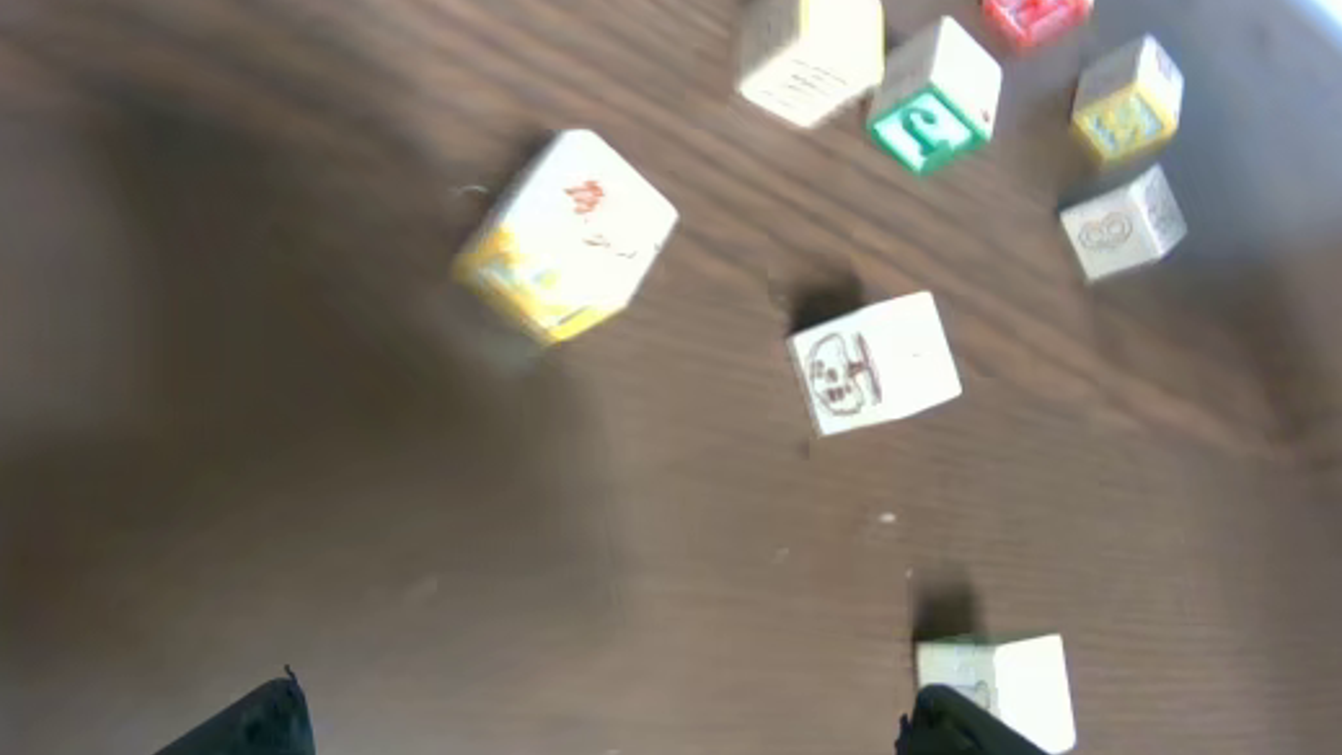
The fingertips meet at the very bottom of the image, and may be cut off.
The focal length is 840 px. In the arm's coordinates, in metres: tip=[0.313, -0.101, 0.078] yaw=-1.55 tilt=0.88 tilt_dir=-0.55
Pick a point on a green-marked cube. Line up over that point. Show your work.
Green-marked cube: at (939, 94)
Going straight down, the gripper lands at: (361, 691)
Gap right in the image ≈ 0.161 m
Gap up in the image ≈ 0.181 m
Image right, in the arm's axes = (cos(yaw), sin(yaw)) = (cos(-1.55), sin(-1.55)) = (0.021, -1.000)
Image up, in the arm's axes = (-sin(yaw), cos(yaw)) = (1.000, 0.021)
Move = gap right × image right + gap up × image up = 0.161 × (0.021, -1.000) + 0.181 × (1.000, 0.021) = (0.184, -0.157) m
Target = tip + move = (0.313, -0.101) + (0.184, -0.157) = (0.497, -0.258) m
Length of the move = √(0.184² + (-0.157)²) = 0.242 m
Lined up before moving (within 0.02 m)? 0.242 ≥ 0.02, so no
